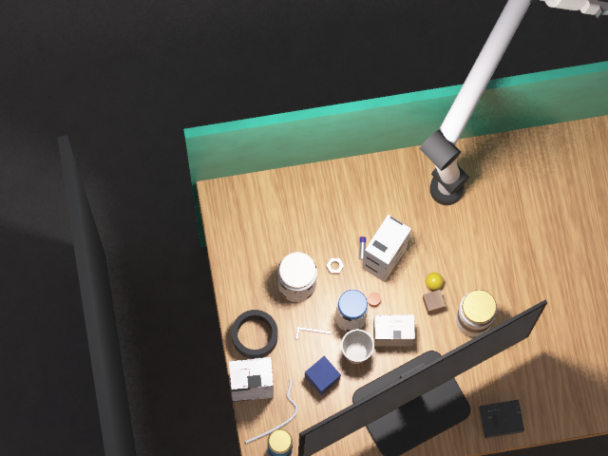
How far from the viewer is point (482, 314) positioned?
15.409 ft

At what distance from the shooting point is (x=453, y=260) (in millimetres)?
4869

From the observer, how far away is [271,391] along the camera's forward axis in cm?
471.5

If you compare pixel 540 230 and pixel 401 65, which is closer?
pixel 540 230

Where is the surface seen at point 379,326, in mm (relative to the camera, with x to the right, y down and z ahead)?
(163, 212, 4751)

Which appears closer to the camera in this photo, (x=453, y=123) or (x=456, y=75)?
(x=453, y=123)

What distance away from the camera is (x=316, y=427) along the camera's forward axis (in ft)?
14.212

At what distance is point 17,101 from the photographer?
558.0 cm

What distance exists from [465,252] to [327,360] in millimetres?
402

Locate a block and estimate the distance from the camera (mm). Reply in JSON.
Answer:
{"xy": [322, 375], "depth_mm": 4746}

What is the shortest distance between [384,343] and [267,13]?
120.3 centimetres

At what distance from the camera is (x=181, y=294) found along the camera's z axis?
5.463 m

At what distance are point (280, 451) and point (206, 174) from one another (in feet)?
2.149

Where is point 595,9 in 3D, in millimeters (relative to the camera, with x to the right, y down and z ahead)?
(620, -466, 4700)

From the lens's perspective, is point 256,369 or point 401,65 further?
point 401,65

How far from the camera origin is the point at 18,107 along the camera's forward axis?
5.576m

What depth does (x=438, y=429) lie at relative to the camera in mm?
4766

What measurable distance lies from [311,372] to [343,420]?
13.34 inches
